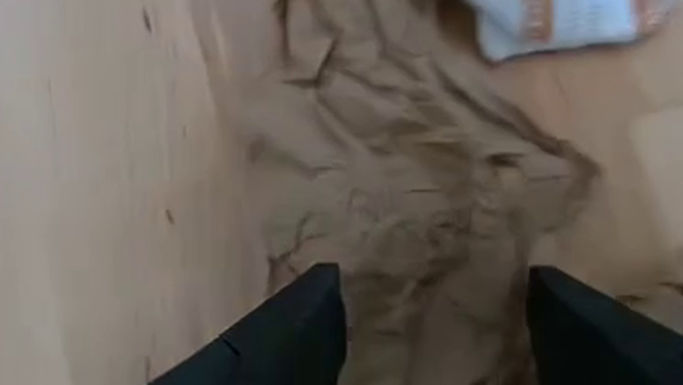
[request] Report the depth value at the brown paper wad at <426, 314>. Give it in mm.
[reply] About 126 mm.
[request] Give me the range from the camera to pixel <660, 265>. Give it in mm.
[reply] About 125 mm.
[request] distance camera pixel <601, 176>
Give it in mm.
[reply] About 130 mm.
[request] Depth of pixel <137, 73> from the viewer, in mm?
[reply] About 144 mm.
